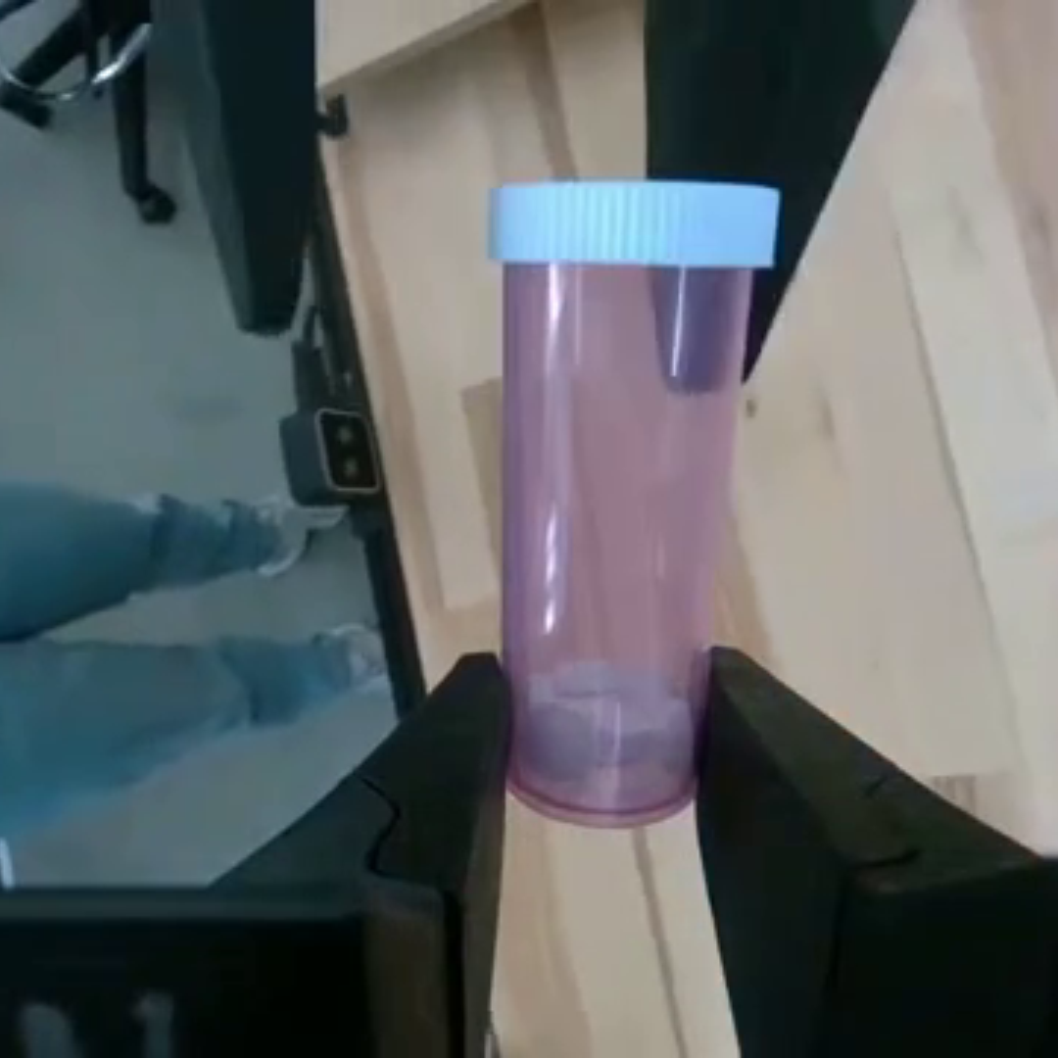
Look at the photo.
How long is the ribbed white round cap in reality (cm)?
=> ~2.5 centimetres
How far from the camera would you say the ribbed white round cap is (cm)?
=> ~8.0 centimetres
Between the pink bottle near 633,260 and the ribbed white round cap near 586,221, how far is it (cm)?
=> ~0.5 centimetres
